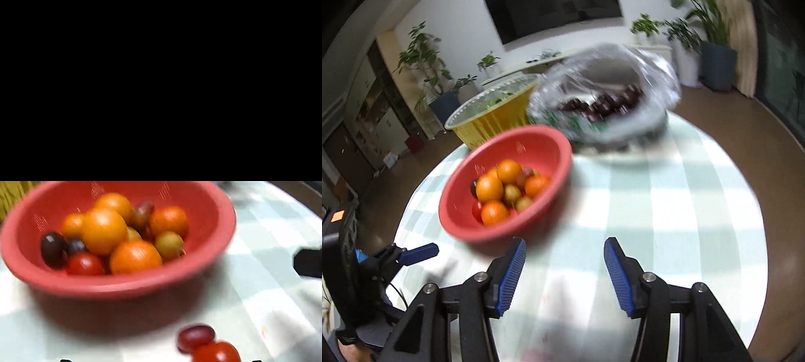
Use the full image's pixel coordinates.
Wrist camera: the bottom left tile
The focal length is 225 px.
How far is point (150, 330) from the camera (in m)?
0.163
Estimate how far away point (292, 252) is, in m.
0.233
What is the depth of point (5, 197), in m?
0.206
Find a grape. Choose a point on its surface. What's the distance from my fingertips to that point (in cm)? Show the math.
Where the fingertips would meet: pixel (159, 360), depth ≈ 13.1 cm
Grape: pixel (196, 336), depth ≈ 14.4 cm
Forward = object depth - fingertip depth = 14.4 - 13.1 = 1.3 cm
Right of the fingertips ≈ 2.4 cm
Down from the fingertips ≈ -1.2 cm
Straight-line distance = √(forward² + right² + down²) = √(1.3² + 2.4² + (-1.2)²) = 3.0 cm
